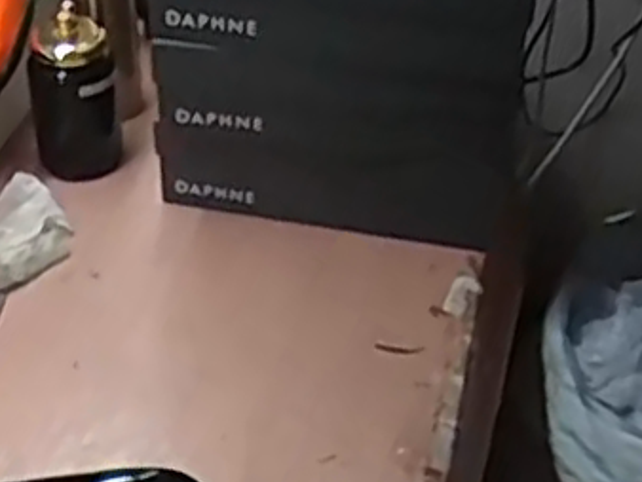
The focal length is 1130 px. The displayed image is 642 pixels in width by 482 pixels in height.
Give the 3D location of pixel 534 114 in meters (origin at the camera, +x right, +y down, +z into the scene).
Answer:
(0.232, -0.137, 1.217)

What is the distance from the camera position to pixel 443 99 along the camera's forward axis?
91.5cm

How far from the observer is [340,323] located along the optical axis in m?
0.930

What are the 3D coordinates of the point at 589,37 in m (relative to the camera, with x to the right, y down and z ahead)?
(0.274, -0.207, 1.130)

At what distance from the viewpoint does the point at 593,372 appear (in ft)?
3.316

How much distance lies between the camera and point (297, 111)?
0.935 m

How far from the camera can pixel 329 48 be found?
88.3 cm

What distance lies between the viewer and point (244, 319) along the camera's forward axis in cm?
93.5

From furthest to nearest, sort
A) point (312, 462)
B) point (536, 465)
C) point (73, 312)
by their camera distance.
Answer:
point (536, 465) → point (73, 312) → point (312, 462)

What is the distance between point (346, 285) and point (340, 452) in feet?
0.554

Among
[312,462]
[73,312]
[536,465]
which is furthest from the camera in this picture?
[536,465]

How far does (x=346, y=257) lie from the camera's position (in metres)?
0.992

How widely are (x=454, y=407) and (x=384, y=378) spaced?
59mm

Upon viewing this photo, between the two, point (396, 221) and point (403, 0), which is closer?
point (403, 0)

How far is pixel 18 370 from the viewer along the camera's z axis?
88.8 cm

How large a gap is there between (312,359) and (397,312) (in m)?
0.084

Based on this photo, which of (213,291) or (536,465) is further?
(536,465)

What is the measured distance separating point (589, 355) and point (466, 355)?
0.167m

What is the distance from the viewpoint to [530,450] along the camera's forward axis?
1.053 m

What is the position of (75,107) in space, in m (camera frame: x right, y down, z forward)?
(-0.217, -0.119, 1.005)

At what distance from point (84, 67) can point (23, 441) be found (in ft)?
1.085

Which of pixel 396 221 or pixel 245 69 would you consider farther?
pixel 396 221

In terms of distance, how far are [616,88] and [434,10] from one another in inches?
17.25
